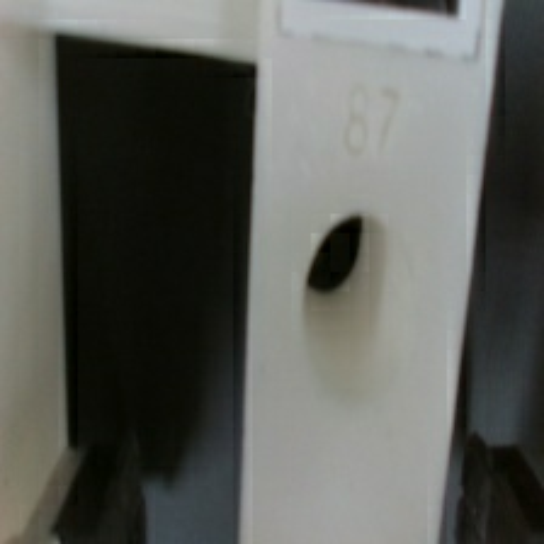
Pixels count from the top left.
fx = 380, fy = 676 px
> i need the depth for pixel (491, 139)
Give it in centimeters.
About 8.2 centimeters
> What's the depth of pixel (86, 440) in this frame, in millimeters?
About 89 millimeters
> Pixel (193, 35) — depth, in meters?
About 0.060 meters
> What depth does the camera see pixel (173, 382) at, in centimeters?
About 8.7 centimeters
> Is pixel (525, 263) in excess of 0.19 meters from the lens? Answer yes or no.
No
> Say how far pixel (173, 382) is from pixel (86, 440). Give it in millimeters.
About 22 millimeters
